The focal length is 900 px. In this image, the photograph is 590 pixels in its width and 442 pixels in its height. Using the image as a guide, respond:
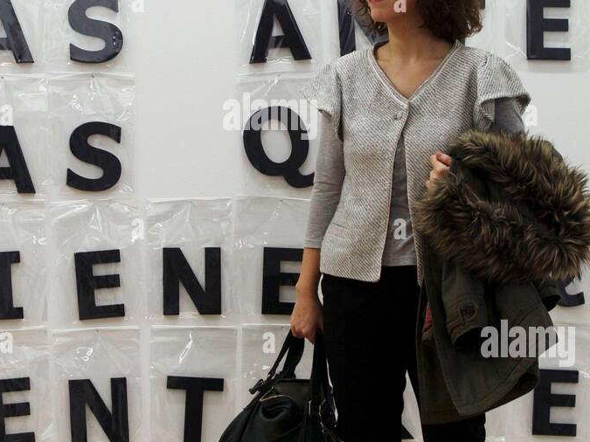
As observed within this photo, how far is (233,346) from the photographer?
2460 millimetres

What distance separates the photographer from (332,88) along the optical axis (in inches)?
75.4

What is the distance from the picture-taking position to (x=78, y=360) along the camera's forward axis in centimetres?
245

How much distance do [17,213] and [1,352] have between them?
0.38 metres

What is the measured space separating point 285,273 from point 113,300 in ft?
1.55

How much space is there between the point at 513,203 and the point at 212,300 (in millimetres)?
981

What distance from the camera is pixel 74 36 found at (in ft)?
7.83

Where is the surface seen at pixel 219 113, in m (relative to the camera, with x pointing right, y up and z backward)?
(-0.20, 0.29, -2.42)

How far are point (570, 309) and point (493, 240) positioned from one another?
90cm

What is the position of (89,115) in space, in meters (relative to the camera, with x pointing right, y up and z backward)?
(-0.56, 0.29, -2.40)

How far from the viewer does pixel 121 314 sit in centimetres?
244

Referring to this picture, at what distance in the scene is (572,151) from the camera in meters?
2.47

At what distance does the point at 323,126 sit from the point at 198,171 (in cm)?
60

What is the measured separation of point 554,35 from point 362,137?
887 mm

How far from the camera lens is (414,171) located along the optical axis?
1.80m

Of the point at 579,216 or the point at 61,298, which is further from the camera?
the point at 61,298

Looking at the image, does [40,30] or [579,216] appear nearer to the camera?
[579,216]

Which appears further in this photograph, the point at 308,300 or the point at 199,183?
the point at 199,183

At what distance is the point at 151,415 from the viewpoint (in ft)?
8.11

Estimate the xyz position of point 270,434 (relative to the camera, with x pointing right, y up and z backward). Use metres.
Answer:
(-0.05, -0.46, -1.97)

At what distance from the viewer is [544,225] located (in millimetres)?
1749
